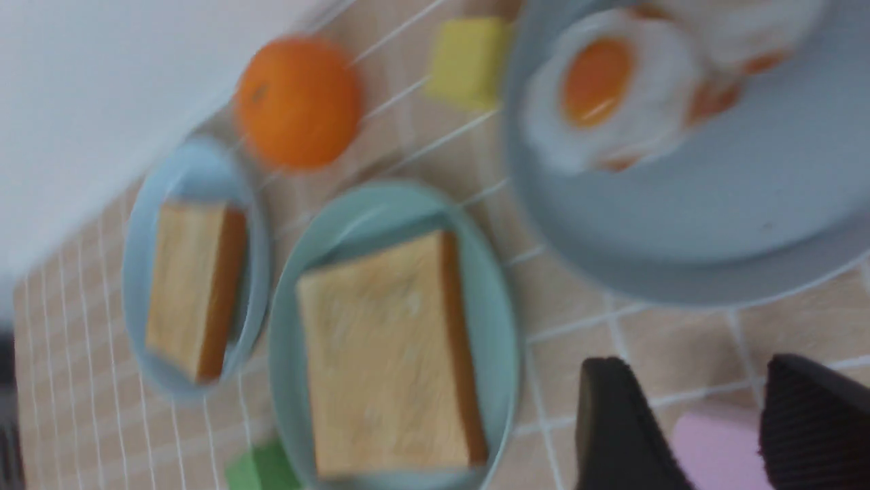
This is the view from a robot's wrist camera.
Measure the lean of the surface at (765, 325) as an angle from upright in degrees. 90
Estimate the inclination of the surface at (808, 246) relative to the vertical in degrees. 51
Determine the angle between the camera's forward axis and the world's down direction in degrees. 40
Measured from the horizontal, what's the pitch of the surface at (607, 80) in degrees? 3
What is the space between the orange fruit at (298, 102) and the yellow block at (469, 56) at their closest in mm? 82
